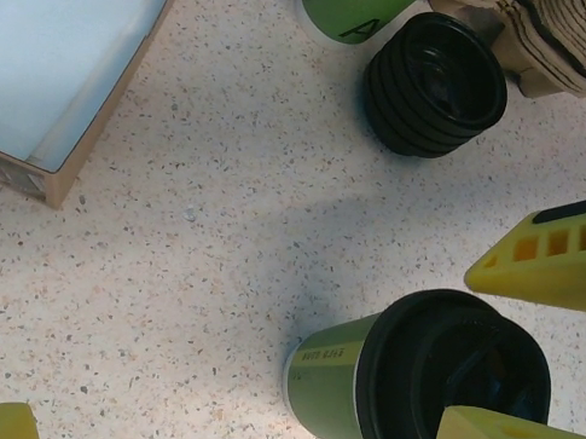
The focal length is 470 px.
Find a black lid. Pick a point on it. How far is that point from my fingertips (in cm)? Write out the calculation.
Where the fingertips would meet: at (235, 428), depth ≈ 9.3 cm
Black lid: at (440, 350), depth ≈ 18.3 cm
Ahead = object depth − fingertip depth = 18.3 − 9.3 = 9.0 cm
Right of the fingertips ≈ 8.1 cm
Down from the fingertips ≈ 0.3 cm
Total distance = √(ahead² + right² + down²) = √(9.0² + 8.1² + 0.3²) = 12.1 cm
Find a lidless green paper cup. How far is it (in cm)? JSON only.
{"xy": [346, 3], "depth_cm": 30.3}
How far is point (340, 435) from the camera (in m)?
0.214
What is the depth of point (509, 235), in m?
0.190
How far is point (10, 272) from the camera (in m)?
0.250
